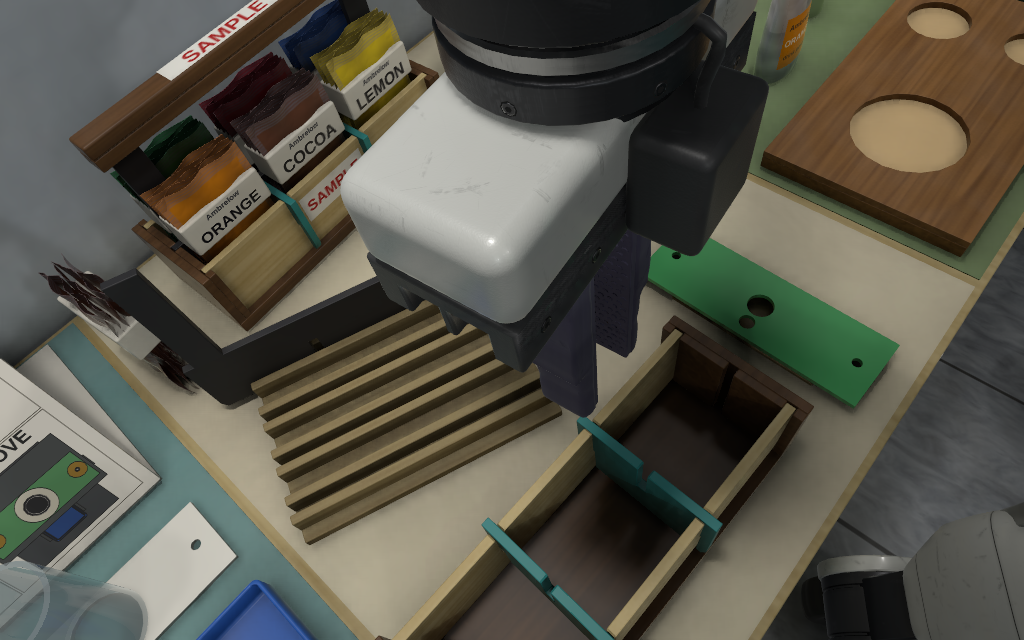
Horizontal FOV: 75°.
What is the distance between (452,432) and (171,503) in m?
0.216

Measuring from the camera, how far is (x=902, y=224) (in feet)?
1.715

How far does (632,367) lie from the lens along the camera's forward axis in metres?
0.498

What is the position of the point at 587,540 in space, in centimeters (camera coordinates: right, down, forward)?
(4.8, 14.1, 42.5)

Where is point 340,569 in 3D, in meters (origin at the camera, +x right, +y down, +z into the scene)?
(-0.116, 0.169, 0.450)

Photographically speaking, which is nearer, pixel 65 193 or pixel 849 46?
pixel 65 193

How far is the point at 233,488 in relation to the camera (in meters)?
0.492

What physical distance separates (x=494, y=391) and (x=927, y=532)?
3.405ft

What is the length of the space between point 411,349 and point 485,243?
0.394 metres

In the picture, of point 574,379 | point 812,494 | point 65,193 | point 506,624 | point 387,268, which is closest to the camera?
point 387,268

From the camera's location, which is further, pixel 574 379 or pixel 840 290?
pixel 840 290

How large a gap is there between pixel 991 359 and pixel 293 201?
4.426ft

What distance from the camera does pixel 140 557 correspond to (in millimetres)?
469

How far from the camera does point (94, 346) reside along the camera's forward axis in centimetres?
57.8

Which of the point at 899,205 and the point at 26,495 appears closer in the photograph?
the point at 26,495

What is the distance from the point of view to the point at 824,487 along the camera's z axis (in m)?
0.435

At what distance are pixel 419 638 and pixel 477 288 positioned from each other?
299 millimetres

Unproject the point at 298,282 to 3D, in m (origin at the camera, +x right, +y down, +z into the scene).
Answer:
(-0.186, -0.033, 0.579)

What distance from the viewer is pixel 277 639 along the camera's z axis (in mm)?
429

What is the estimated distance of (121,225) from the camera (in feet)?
1.940

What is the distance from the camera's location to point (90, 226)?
57.1cm

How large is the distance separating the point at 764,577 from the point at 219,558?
1.193 ft

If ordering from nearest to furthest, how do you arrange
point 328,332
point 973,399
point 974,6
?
1. point 328,332
2. point 974,6
3. point 973,399
